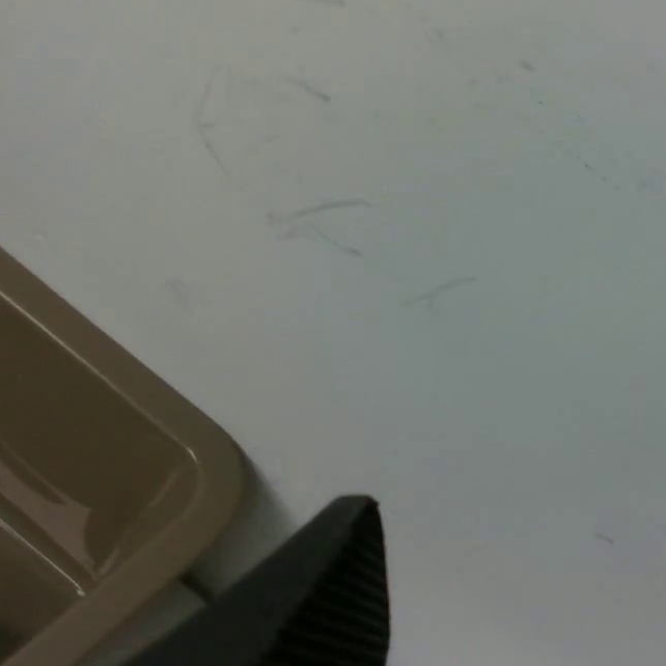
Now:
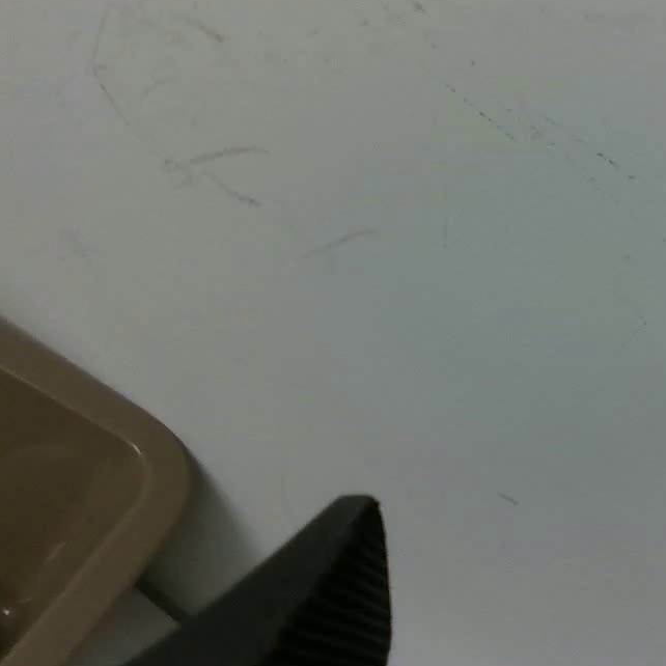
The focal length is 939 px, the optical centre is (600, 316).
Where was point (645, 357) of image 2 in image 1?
out of view
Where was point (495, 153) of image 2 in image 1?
[599, 204]
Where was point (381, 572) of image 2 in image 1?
on the gripper
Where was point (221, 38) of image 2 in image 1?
[327, 97]
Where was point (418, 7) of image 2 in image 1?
[525, 65]
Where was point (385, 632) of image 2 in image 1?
on the gripper
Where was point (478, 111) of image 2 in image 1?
[583, 164]
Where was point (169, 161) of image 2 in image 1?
[273, 214]
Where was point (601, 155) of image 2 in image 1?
out of view
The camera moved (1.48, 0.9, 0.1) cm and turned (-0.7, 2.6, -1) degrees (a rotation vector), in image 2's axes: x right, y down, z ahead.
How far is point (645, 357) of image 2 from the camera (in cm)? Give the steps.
In image 1: out of view, so can't triangulate
Estimated depth ≈ 23.1 cm
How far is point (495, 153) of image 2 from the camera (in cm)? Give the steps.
In image 1: (599, 204)
Lens distortion: small
Corrected for the turn = (599, 204) rotated by (0.7, -2.6, 1) degrees = (558, 192)
Parallax in x = 558 - 495 = 63 px
Pixels from centre = 558 - 600 = -42 px
Depth = (focal length * move right - pixels from centre * move ahead) / parallax = (939 * 1.48 - (-42) * 0.1) / 63 = (1389.72 - (-4.2)) / 63 = 1393.92 / 63 = 22.1 cm
